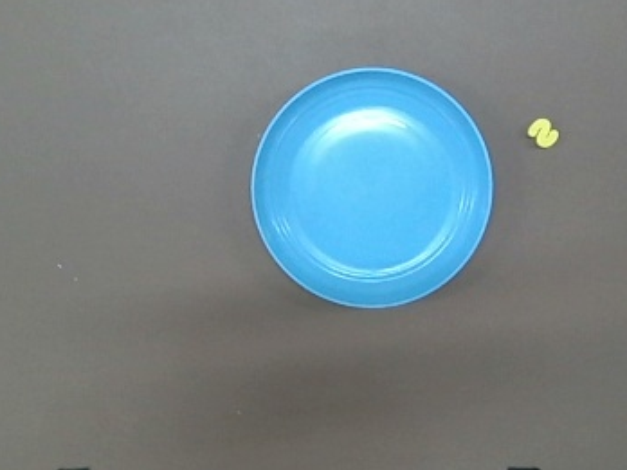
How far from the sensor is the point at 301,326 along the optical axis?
0.61m

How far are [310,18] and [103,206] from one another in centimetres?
23.5

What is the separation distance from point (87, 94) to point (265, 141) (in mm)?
157

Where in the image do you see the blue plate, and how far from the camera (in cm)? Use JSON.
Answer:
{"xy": [372, 188], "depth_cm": 58.3}

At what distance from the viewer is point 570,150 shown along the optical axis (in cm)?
58.2

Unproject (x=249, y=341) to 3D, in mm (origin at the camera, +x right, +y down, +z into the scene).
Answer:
(-55, 92, 613)

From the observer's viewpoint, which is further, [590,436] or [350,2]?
[590,436]

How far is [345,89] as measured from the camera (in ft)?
1.86

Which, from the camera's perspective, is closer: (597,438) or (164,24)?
(164,24)

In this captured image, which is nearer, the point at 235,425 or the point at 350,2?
the point at 350,2

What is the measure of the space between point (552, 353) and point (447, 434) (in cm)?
11.7

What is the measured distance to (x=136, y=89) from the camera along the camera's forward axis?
0.58 metres

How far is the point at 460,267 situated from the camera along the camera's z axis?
0.57 metres

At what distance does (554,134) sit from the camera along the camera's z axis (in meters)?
0.58

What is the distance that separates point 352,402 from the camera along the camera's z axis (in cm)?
61.8

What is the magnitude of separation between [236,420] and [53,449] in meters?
0.17

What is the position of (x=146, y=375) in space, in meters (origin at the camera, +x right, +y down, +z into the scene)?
(-0.145, 0.123, 0.620)

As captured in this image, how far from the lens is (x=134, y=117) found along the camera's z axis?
588 millimetres
